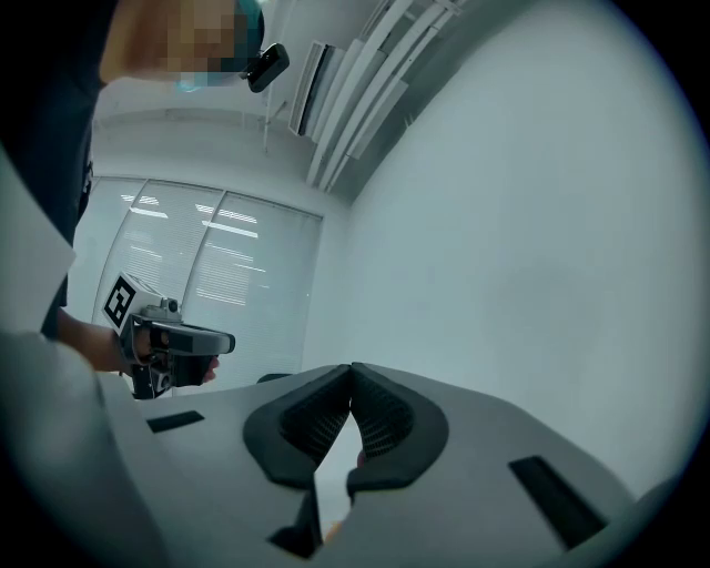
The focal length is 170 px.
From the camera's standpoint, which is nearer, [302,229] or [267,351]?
[267,351]

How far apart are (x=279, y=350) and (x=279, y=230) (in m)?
1.188

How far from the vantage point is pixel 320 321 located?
1.563 m

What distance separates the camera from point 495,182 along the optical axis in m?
0.426

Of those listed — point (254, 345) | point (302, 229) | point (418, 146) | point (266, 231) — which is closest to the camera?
point (418, 146)

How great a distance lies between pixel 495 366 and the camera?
1.120ft

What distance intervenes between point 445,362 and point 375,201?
4.210 ft

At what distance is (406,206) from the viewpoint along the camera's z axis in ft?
2.976

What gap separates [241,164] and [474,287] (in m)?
2.520

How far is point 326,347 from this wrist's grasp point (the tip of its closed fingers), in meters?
1.554

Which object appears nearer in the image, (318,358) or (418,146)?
(418,146)

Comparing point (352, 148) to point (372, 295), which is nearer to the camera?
point (372, 295)

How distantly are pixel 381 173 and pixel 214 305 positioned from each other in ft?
6.272

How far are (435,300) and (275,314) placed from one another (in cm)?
135.7

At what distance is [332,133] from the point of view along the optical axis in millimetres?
1242

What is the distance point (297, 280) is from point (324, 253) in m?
0.401

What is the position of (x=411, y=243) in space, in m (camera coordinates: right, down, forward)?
(0.281, -0.192, 0.810)

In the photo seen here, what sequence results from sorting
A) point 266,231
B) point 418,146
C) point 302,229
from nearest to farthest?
1. point 418,146
2. point 266,231
3. point 302,229

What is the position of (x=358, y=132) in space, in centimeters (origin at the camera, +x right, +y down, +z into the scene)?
(3.3, -133.4, 120.8)

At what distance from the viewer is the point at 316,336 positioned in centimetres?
151.4

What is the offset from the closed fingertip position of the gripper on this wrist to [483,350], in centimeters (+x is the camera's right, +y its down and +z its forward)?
(36.9, 14.1, 28.2)

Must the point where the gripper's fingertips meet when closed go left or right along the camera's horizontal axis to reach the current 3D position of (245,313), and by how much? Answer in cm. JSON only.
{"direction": "left", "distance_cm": 97.3}

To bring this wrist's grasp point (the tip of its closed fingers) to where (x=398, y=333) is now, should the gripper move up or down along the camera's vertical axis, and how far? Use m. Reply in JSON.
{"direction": "down", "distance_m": 0.187}

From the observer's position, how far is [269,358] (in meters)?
1.328

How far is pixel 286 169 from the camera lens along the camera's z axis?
1801 mm

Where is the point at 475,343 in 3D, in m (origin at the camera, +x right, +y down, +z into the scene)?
(0.354, 0.183, 0.417)

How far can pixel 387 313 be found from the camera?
86.1 cm
